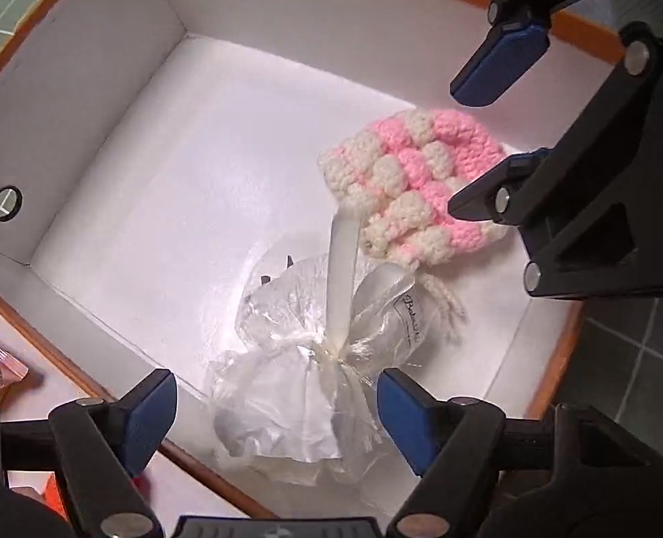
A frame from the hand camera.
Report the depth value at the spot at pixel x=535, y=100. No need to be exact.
Around 22 cm

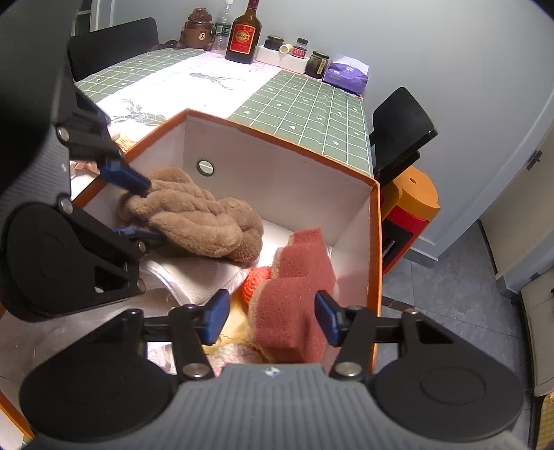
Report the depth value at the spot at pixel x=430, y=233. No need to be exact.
Around 128 cm

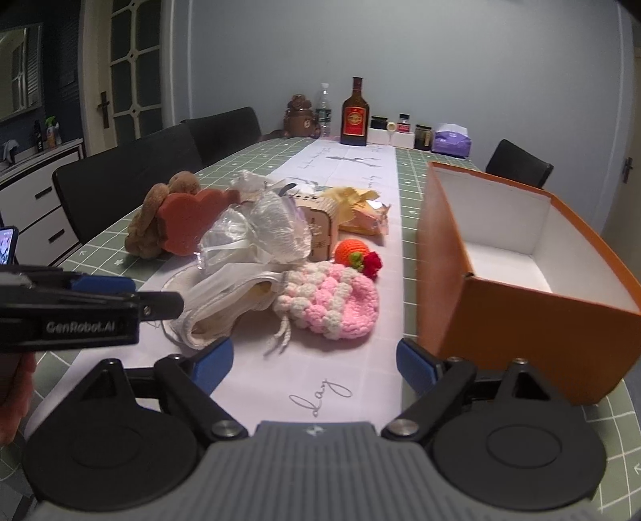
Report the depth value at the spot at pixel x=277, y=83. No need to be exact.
Around 108 cm

